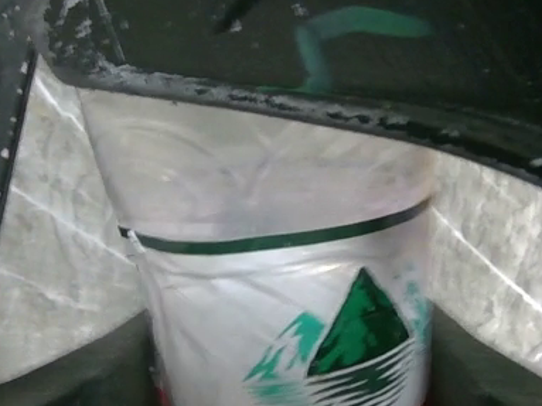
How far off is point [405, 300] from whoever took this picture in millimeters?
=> 87 mm
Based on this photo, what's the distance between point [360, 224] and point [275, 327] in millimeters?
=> 20 mm
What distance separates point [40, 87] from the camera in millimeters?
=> 275 mm
